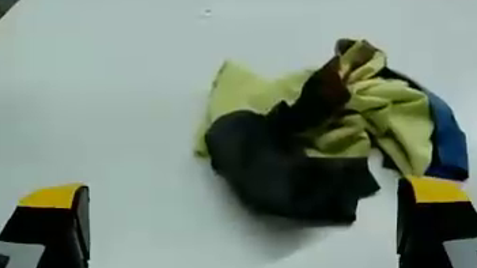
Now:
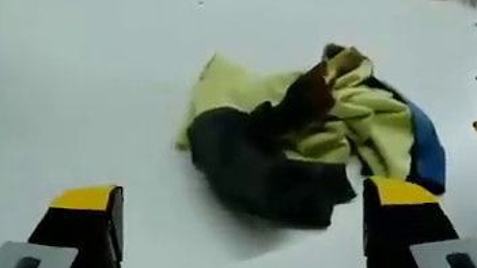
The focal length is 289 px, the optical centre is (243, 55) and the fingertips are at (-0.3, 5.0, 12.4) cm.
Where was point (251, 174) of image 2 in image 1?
[272, 175]
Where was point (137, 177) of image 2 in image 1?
[155, 186]
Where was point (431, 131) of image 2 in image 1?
[450, 116]
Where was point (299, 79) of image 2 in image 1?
[313, 76]
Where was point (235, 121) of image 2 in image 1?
[252, 124]
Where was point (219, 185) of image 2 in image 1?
[241, 188]
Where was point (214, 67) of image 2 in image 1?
[226, 73]
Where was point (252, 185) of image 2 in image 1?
[274, 185]
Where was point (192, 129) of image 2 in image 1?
[209, 135]
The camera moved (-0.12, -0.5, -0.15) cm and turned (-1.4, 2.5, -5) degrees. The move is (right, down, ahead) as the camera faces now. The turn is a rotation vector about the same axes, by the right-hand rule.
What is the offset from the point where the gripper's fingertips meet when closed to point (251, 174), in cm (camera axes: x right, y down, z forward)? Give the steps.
Match in image 1: (272, 175)
Lens distortion: small
Without the rotation = (272, 175) rotated by (1.4, -2.5, 5) degrees = (249, 168)
Parallax in y = 168 - 174 = -6 px, too small to triangulate
Depth ~ 20.3 cm
Right of the camera ~ 0.6 cm
Down from the camera ~ 8.9 cm
Offset = (right, down, depth) - fingertips = (0.6, 8.9, 20.3) - (-0.3, 5.0, 12.4) = (0.9, 3.9, 7.9) cm
Between the fingers? no
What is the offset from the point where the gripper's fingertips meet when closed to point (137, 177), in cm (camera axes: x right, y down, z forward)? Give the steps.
Match in image 1: (155, 186)
Lens distortion: too large to triangulate
Depth ~ 21.0 cm
Right of the camera ~ -8.6 cm
Down from the camera ~ 9.9 cm
Offset = (right, down, depth) - fingertips = (-8.6, 9.9, 21.0) - (-0.3, 5.0, 12.4) = (-8.3, 4.9, 8.6) cm
Between the fingers? no
